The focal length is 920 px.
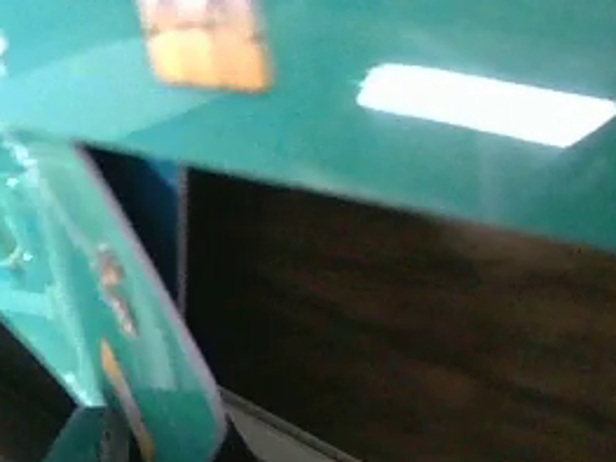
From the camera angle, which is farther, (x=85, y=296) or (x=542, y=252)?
(x=85, y=296)

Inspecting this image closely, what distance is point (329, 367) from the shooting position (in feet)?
0.233

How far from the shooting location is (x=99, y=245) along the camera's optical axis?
0.226 feet

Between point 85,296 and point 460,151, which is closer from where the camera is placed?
point 460,151

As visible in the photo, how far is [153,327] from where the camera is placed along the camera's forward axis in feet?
0.230

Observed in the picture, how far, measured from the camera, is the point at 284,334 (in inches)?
2.86

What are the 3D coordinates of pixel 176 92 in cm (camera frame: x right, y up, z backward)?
(-0.7, 0.8, -5.0)

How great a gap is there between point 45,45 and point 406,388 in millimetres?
34

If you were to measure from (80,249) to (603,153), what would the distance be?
0.044 meters

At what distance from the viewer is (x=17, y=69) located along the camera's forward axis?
0.059m

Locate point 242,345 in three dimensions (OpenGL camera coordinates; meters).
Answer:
(-0.006, -0.009, -0.077)

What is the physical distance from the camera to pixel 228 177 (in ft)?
0.216

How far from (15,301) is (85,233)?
2.5 cm

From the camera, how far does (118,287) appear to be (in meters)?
0.071

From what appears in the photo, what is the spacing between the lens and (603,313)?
0.052 m

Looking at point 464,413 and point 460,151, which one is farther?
point 464,413

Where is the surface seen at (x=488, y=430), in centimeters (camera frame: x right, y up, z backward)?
(1.1, -1.3, -6.4)

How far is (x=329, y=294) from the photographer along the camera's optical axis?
66mm

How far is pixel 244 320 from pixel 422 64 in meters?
0.039
